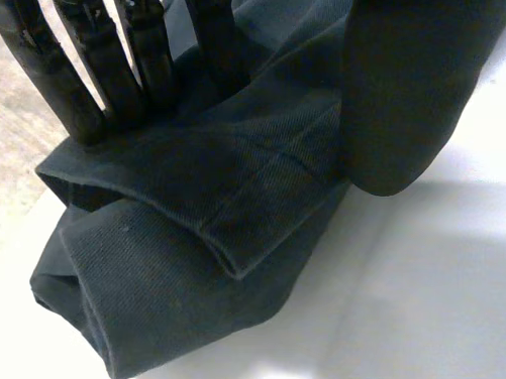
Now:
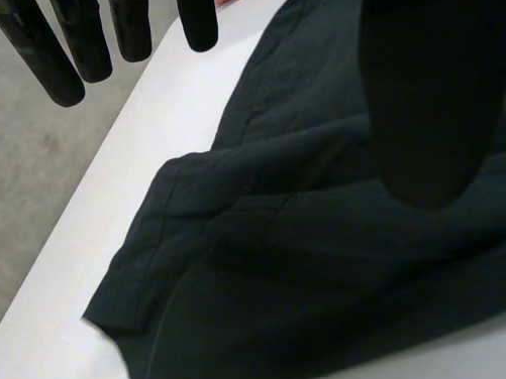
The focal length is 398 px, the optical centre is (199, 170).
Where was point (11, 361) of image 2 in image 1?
[51, 211]
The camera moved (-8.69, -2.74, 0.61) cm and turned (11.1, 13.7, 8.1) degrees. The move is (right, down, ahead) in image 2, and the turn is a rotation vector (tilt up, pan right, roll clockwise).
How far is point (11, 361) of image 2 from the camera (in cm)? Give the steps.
In image 1: (51, 211)
Lens distortion: small
Without the rotation = (51, 211) rotated by (-11.1, -13.7, -8.1) degrees = (-66, 335)
Parallax in x = -66 - 11 = -77 px
Pixels from centre = -66 - 199 = -265 px
Depth = (focal length × move right - pixels from centre × move ahead) / parallax = (398 × (-8.69) - (-265) × 0.61) / (-77) = (-3458.62 - (-161.65)) / (-77) = -3296.97 / (-77) = 42.8 cm
